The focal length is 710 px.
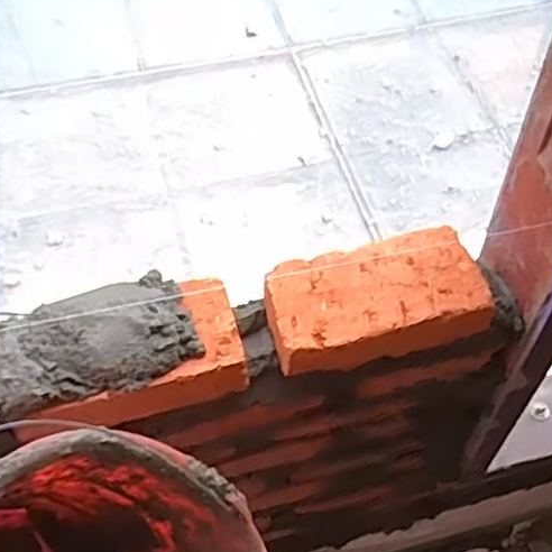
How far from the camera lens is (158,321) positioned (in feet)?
1.97

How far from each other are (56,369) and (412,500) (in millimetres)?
742

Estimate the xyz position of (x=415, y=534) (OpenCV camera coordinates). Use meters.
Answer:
(0.238, 0.443, 1.173)

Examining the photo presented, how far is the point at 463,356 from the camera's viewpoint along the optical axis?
0.71 meters

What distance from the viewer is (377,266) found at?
2.197 feet

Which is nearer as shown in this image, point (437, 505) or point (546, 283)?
point (546, 283)

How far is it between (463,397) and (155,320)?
0.41 meters

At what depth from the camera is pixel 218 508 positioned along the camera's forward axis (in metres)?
0.47

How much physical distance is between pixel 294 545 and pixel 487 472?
340 millimetres

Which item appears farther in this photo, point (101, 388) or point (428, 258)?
point (428, 258)

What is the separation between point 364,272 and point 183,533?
0.29 metres

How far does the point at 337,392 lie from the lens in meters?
0.72

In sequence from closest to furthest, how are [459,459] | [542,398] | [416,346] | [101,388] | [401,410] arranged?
1. [101,388]
2. [416,346]
3. [401,410]
4. [459,459]
5. [542,398]

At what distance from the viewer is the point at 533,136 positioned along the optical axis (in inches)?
23.45

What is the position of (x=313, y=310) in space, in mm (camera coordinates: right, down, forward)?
(34, 31, 640)

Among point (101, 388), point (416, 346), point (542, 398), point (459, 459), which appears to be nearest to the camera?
point (101, 388)

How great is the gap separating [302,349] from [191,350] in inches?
3.70

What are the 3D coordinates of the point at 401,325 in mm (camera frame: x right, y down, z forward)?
(111, 44, 626)

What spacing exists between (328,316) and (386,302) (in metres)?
0.06

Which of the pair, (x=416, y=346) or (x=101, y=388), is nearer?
(x=101, y=388)

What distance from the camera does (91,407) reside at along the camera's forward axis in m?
0.60

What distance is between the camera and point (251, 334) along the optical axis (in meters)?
0.69

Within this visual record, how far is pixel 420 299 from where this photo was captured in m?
0.64
